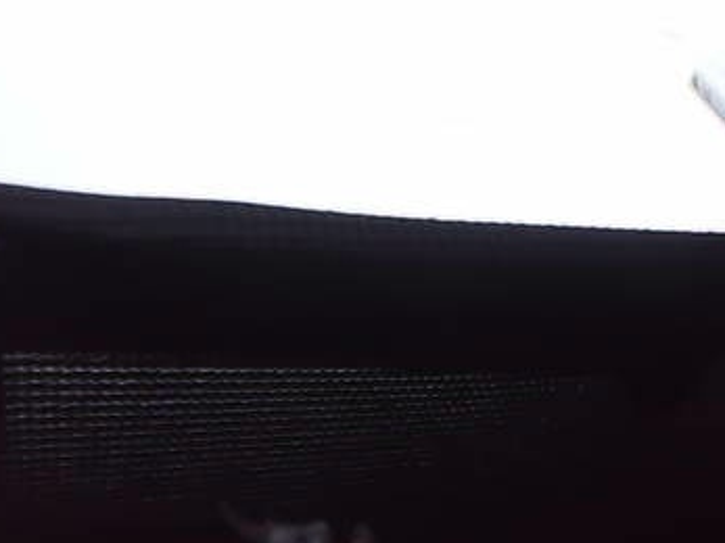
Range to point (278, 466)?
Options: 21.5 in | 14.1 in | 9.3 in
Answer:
9.3 in
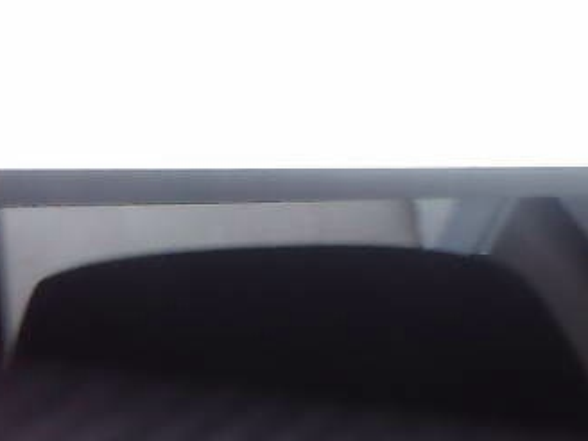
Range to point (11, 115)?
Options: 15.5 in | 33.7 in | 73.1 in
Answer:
15.5 in
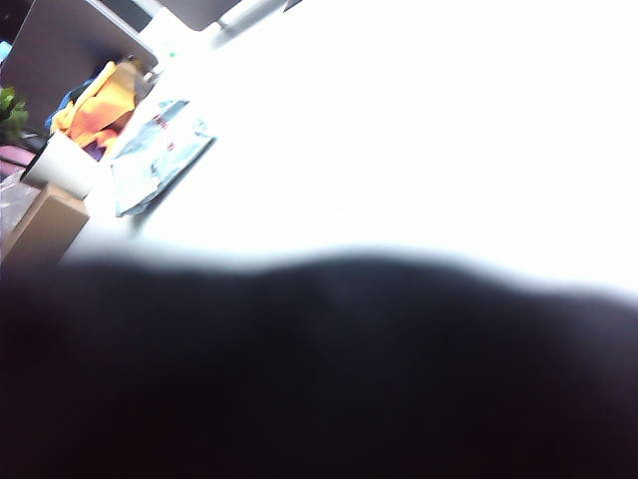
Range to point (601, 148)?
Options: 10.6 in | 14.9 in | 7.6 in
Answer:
10.6 in
